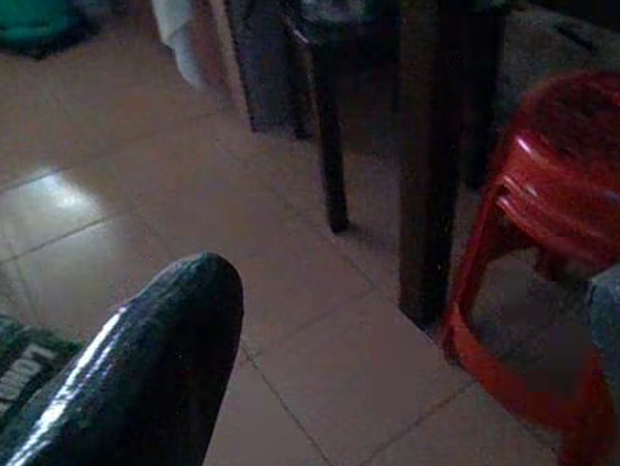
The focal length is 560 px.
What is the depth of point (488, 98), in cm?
111.2
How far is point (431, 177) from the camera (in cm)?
76.5
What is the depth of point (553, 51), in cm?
110.0
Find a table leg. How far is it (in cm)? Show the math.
Pixel: (427, 122)
Edges: (400, 128), (460, 128)
Size in the image = 460 - 400 = 60 px
Actual size ≈ 7.8 cm
Distance from the camera = focal length * actual size / size in the image = 560 * 7.8 / 60 = 72.8 cm
